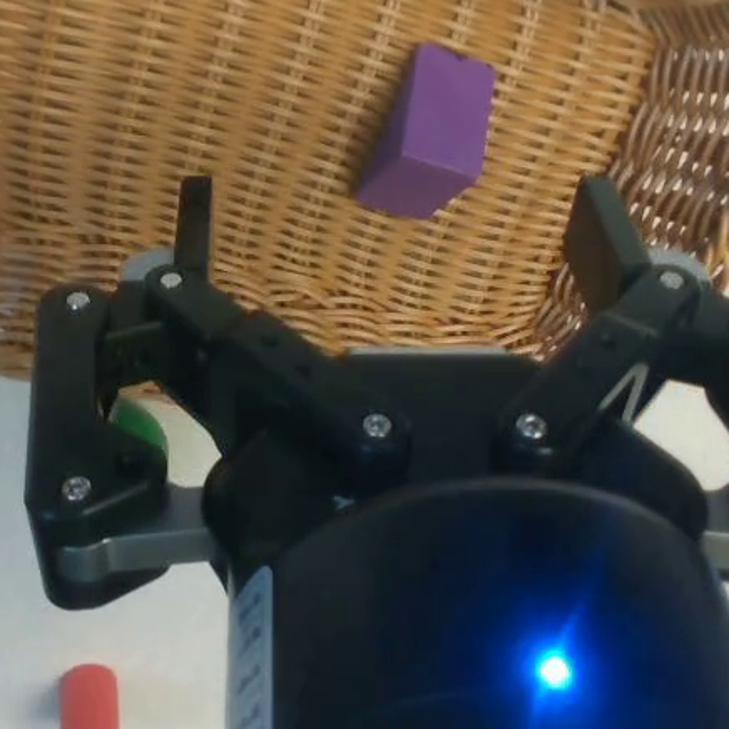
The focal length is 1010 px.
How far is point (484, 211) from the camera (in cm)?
38.4
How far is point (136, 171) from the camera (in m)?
0.358
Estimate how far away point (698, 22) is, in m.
0.337
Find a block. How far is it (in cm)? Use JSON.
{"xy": [428, 127], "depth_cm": 33.5}
